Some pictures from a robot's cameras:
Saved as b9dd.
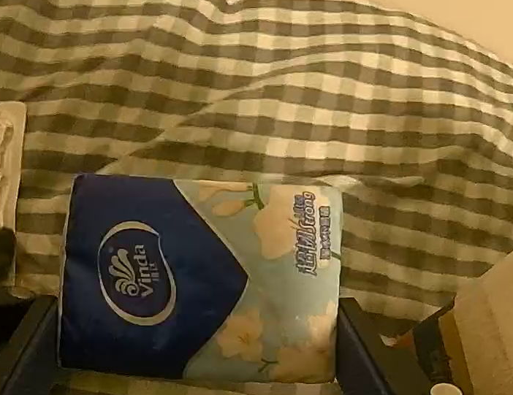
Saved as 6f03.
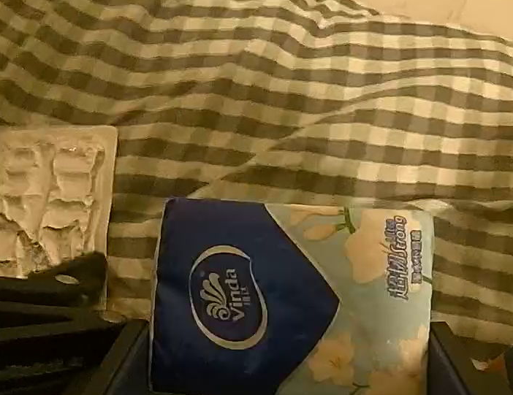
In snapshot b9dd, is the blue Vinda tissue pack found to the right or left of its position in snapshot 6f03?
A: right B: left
B
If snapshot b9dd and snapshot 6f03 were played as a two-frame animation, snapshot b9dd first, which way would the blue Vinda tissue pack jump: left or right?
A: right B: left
A
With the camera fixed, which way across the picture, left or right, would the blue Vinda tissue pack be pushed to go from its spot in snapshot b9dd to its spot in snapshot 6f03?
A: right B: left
A
